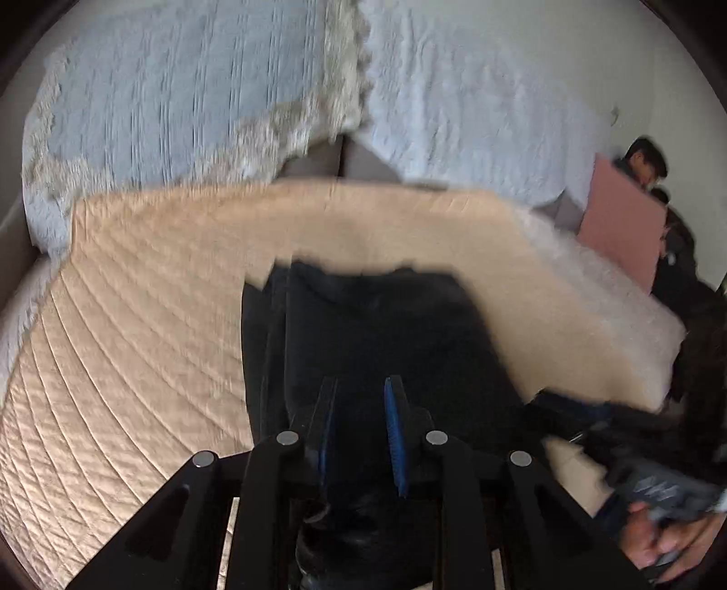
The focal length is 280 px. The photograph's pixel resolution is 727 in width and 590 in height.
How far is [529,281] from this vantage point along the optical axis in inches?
16.02

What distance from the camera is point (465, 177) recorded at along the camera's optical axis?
0.526 meters

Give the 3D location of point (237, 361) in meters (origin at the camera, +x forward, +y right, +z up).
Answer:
(0.223, -0.106, -0.044)

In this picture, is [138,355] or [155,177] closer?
[138,355]

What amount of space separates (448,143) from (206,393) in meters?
0.594

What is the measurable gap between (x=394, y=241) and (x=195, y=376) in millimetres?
348

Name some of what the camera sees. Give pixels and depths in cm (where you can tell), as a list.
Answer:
- person (682, 254)
- black garment (386, 327)
- peach quilted cover (136, 318): 23.3 cm
- pink board (623, 227)

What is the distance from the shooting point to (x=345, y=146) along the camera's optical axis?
479 millimetres

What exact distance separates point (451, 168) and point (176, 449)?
0.625 meters

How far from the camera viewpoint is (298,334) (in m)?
0.171

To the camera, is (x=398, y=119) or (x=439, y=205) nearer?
(x=398, y=119)

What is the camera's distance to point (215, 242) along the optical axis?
349 millimetres

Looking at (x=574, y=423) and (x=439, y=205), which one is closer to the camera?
(x=574, y=423)

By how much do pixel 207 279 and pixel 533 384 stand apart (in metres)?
0.388

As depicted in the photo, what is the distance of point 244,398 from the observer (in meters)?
0.200

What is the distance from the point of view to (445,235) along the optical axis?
466mm

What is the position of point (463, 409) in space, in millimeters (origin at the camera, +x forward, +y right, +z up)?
(155, 63, -60)

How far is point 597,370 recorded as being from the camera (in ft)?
0.887
